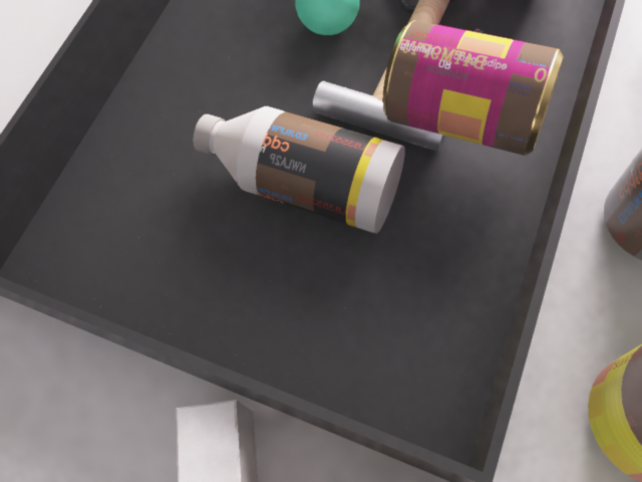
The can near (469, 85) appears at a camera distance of 0.397 m.
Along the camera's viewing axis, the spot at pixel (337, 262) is 0.459 m out.
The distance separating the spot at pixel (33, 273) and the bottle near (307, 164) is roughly 0.241 m.
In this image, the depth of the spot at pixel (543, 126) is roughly 0.490 m.
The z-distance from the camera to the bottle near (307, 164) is 0.422 m.
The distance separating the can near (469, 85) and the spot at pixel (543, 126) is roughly 0.125 m.
